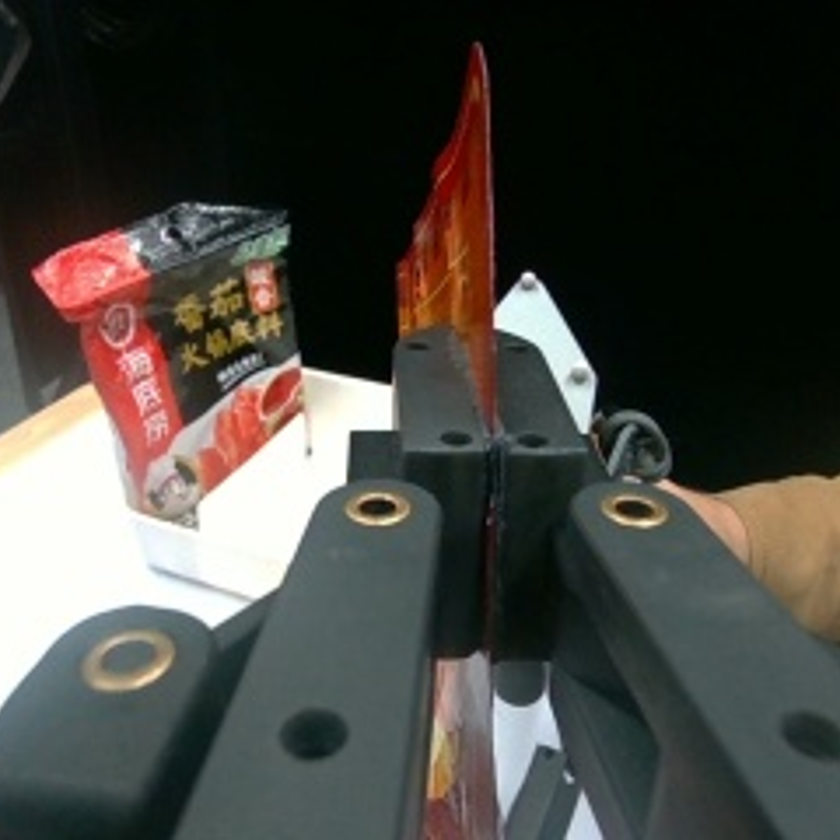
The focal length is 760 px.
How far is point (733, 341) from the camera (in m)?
0.864
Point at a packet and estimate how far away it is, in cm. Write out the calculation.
Location: (169, 288)
Endpoints: (148, 217), (247, 457)
Span in pixels = √((247 − 148)² + (457 − 217)²) = 260 px
True span ≈ 15.8 cm
Distance from the camera = focal length × true span / span in pixels = 760 × 15.8 / 260 = 46.2 cm
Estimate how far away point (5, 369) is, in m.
2.156
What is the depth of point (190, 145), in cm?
124.6
